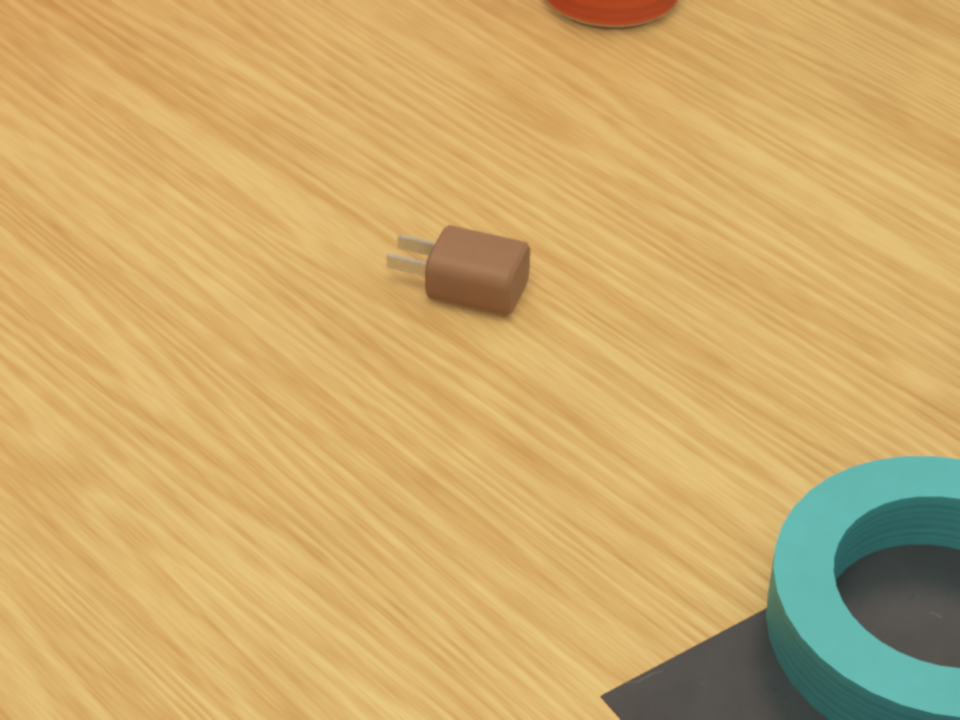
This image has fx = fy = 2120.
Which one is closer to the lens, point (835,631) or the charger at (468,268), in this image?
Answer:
point (835,631)
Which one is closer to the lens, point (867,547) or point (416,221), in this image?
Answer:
point (867,547)
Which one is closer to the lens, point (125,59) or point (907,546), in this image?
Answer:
point (907,546)
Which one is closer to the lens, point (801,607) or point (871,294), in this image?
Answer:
point (801,607)
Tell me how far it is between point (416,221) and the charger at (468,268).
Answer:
approximately 0.064 m
